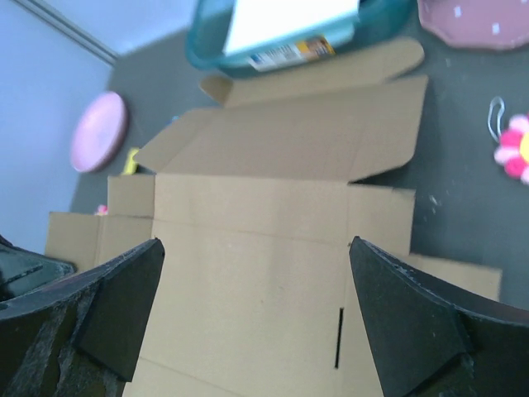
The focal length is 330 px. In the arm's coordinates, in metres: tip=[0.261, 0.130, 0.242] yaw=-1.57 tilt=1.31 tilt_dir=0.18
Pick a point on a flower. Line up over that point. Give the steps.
Flower: pixel (511, 155)
Where the gripper would land: (384, 291)
Offset right in the picture ≈ 0.132 m
Offset up in the picture ≈ 0.110 m
Picture right, in the arm's axes = (cos(yaw), sin(yaw)) = (cos(-1.57), sin(-1.57)) = (0.001, -1.000)
Picture up, in the arm's axes = (-sin(yaw), cos(yaw)) = (1.000, 0.001)
Move = offset right × picture right + offset up × picture up = 0.132 × (0.001, -1.000) + 0.110 × (1.000, 0.001) = (0.110, -0.132) m
New position = tip + move = (0.261, 0.130) + (0.110, -0.132) = (0.371, -0.002) m
Distance to move = √(0.110² + (-0.132)²) = 0.172 m
Lined up to begin with (within 0.02 m)? 0.172 ≥ 0.02, so no
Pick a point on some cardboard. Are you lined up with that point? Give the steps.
Cardboard: pixel (254, 210)
Where the gripper would land: (384, 291)
Offset right in the picture ≈ -0.121 m
Offset up in the picture ≈ 0.093 m
Picture right, in the arm's axes = (cos(yaw), sin(yaw)) = (cos(-1.57), sin(-1.57)) = (0.001, -1.000)
Picture up, in the arm's axes = (-sin(yaw), cos(yaw)) = (1.000, 0.001)
Move = offset right × picture right + offset up × picture up = -0.121 × (0.001, -1.000) + 0.093 × (1.000, 0.001) = (0.093, 0.121) m
New position = tip + move = (0.261, 0.130) + (0.093, 0.121) = (0.354, 0.251) m
Distance to move = √(0.093² + 0.121²) = 0.153 m
Lined up (within 0.02 m)? 0.153 ≥ 0.02, so no
